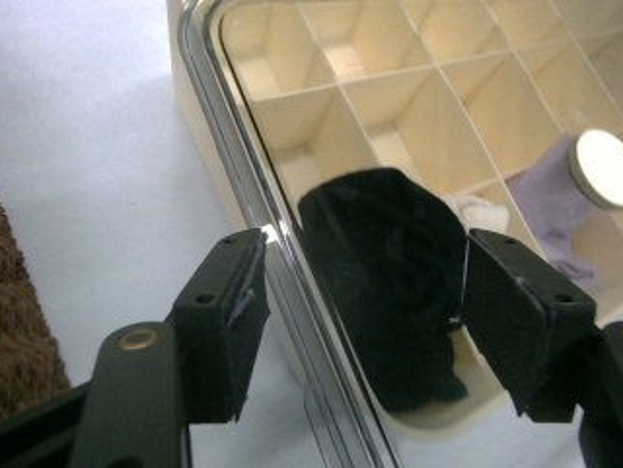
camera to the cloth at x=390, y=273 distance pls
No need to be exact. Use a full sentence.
The range from the camera to the cloth at x=390, y=273 is 0.12 m.
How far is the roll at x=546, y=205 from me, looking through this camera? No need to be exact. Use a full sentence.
Along the camera's viewing axis, the roll at x=546, y=205 is 0.20 m out.
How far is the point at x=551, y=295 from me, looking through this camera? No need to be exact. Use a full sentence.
From the viewpoint of this photo, the point at x=551, y=295 is 0.07 m away.
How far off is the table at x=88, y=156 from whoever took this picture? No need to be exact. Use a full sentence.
From where the picture was taken, the table at x=88, y=156 is about 0.18 m away.
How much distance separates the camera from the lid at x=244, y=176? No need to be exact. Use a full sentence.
The lid at x=244, y=176 has a depth from the camera of 0.12 m.
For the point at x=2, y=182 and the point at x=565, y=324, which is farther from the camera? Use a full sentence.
From the camera's viewpoint, the farther of the point at x=2, y=182 and the point at x=565, y=324 is the point at x=2, y=182.
